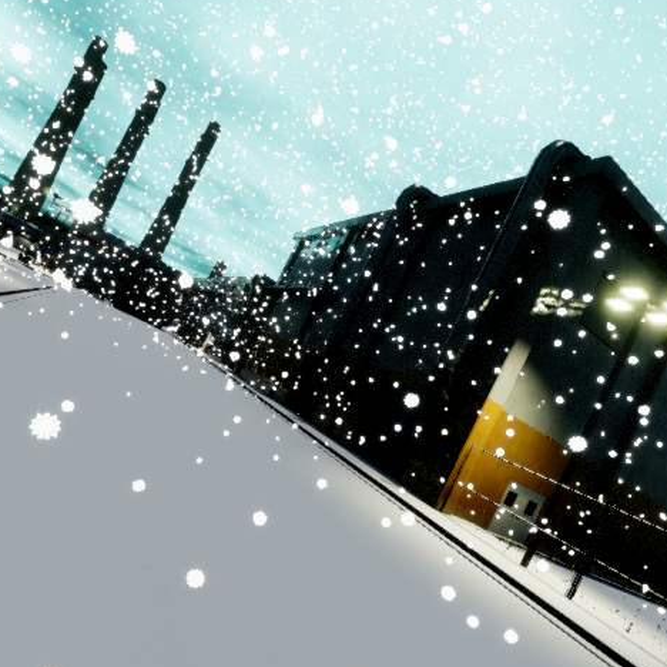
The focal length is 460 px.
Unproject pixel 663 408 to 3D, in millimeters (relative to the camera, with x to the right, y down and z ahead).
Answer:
(17472, 4112, 25470)

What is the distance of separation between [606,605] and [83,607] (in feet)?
64.5

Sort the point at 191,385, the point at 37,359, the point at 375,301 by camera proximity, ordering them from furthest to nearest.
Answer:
the point at 375,301 → the point at 191,385 → the point at 37,359

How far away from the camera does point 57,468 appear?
5.64m

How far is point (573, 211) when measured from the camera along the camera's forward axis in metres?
20.1

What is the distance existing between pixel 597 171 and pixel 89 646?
22333 millimetres

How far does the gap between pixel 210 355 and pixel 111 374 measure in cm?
4170

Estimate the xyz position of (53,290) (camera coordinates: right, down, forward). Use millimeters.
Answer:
(-23939, -3632, 37549)

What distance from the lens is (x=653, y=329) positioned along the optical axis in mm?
24151

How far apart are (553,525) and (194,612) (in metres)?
23.0

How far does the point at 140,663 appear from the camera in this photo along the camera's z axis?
10.4 ft

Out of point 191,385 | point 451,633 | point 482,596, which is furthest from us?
point 191,385

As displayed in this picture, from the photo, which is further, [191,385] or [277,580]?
[191,385]

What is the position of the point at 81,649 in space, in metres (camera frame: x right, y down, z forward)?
(-1.82, 2.28, 3.00)

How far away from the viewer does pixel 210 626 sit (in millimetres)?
4007

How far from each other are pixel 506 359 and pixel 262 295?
35.1 m

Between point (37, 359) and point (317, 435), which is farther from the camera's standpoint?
point (317, 435)

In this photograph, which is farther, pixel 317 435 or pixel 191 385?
pixel 317 435

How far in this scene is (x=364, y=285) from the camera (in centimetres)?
2882

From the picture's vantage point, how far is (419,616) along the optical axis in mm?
6916

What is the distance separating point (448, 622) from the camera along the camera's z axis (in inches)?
287

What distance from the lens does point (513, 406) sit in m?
20.2

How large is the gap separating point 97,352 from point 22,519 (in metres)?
14.0
